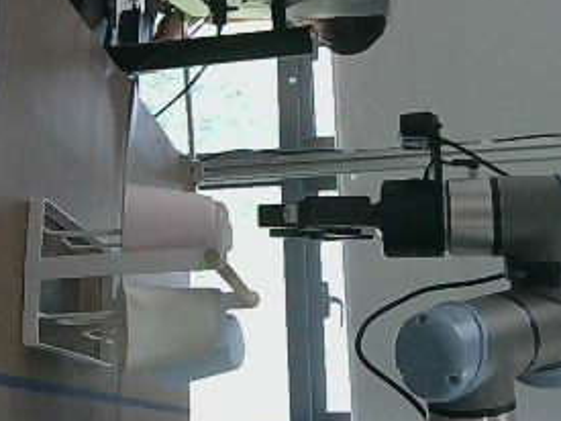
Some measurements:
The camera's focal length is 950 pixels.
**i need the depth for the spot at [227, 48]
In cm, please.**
131 cm

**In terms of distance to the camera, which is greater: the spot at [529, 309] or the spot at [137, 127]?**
The spot at [137, 127]

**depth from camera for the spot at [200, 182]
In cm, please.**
156 cm

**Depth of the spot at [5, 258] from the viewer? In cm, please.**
79 cm

